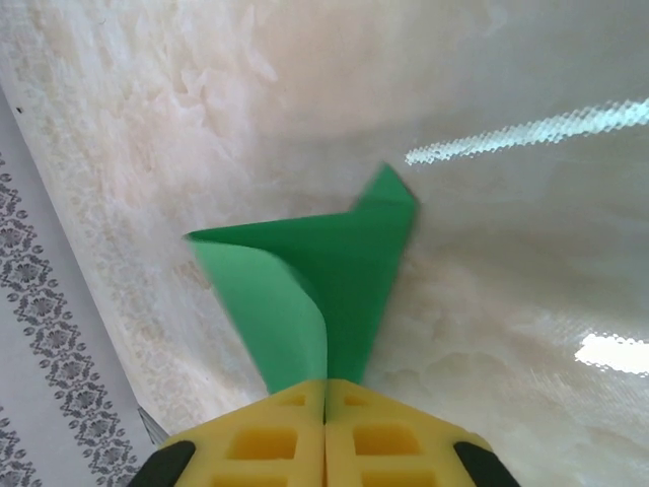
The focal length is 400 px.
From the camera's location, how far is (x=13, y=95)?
521 millimetres

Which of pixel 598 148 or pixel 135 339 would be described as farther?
pixel 135 339

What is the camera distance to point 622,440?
9.5 cm

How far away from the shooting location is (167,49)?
0.612ft

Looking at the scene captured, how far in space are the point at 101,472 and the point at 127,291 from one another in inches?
17.62

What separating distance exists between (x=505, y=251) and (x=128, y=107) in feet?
0.79

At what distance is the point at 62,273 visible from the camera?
645mm

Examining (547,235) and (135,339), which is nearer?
(547,235)

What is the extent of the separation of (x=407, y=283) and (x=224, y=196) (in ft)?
0.35

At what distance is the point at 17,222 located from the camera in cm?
61.1

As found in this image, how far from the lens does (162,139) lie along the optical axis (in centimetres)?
22.6

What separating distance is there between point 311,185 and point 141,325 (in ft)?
1.21

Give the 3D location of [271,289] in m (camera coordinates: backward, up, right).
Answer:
(-0.126, -0.013, -0.017)

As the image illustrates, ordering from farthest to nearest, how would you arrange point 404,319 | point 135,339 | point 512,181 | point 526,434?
point 135,339 → point 404,319 → point 526,434 → point 512,181

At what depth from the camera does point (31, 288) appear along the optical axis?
0.62 m

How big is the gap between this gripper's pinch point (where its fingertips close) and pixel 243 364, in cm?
17.5

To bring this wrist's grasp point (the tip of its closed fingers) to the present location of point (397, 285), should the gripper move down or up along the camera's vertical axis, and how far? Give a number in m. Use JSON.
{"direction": "up", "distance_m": 0.023}

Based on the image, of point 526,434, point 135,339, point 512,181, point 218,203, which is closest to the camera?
point 512,181

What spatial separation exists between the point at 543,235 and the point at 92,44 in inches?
11.31

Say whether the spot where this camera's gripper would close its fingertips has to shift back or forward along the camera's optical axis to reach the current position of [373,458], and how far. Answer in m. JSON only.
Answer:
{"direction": "back", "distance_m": 0.034}

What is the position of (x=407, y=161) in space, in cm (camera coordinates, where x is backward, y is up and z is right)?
(-11.3, 2.4, 2.3)

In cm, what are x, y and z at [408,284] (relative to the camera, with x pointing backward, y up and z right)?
(-12.9, -1.2, 2.7)

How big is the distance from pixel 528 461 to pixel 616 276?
0.218 ft

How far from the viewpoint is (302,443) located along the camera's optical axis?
6.3 centimetres

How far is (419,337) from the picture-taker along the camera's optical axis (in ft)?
0.44

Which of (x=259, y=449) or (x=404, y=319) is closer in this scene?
(x=259, y=449)

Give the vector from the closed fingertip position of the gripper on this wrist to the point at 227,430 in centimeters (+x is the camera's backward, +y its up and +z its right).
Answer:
(2.6, 0.4, -1.7)
